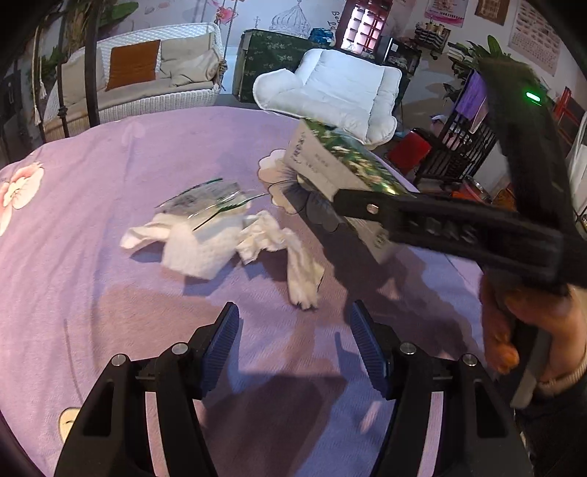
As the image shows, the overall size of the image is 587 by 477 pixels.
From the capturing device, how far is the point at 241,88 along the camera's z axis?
1.611 metres

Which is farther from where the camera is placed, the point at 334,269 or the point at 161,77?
the point at 161,77

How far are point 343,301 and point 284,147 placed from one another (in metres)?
0.186

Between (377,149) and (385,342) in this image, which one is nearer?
(385,342)

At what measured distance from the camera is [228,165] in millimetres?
213

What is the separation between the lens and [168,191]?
176mm

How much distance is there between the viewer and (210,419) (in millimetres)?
89

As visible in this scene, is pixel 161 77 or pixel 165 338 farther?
pixel 161 77

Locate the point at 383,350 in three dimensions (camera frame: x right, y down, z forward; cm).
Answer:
(3.2, 3.8, 7.1)

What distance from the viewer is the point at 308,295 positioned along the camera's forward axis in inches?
5.96

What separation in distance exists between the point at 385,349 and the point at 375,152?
6.061 feet

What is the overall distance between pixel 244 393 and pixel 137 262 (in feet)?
0.376

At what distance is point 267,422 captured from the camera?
9.6cm

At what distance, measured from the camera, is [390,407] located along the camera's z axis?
0.110 m

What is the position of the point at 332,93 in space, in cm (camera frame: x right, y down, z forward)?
(27.3, -109.8, 133.0)

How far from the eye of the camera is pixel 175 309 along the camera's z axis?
12.5 cm

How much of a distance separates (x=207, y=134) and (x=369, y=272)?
23.3 cm
